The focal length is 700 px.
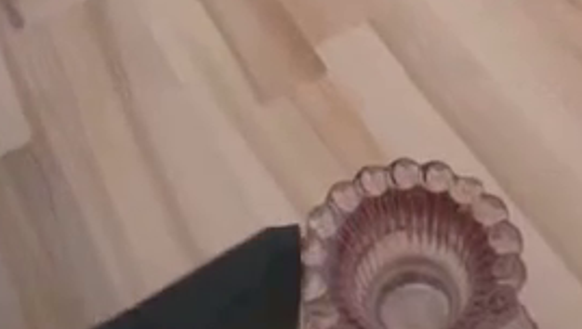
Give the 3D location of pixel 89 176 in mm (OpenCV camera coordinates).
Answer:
(-63, 3, 246)

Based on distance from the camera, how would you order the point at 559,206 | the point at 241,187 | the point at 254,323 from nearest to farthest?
the point at 254,323
the point at 559,206
the point at 241,187

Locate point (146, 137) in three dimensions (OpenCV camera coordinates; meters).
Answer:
(-0.047, -0.009, 0.250)

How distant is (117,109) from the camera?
258 mm

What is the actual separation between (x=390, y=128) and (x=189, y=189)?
0.223 feet

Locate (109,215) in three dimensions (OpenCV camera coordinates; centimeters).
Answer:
(-5.5, 1.6, 23.8)

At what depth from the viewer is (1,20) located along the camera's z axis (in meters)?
0.288

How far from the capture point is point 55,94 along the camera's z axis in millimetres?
266

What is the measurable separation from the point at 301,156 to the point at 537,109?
0.081 meters

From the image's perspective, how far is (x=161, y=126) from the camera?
0.251m

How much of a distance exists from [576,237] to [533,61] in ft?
0.222

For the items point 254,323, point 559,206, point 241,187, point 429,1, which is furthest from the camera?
point 429,1

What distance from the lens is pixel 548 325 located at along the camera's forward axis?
194 millimetres

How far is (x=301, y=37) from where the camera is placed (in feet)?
0.853

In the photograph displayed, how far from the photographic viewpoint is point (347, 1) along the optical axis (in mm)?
265

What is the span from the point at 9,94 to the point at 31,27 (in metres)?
0.031

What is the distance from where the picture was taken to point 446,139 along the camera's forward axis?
9.00 inches

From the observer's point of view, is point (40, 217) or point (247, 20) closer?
point (40, 217)

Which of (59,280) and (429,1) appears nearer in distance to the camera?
(59,280)

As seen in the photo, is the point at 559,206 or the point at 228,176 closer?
the point at 559,206

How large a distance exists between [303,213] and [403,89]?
0.056 metres

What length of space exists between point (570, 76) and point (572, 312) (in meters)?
0.084

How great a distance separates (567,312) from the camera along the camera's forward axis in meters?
0.194
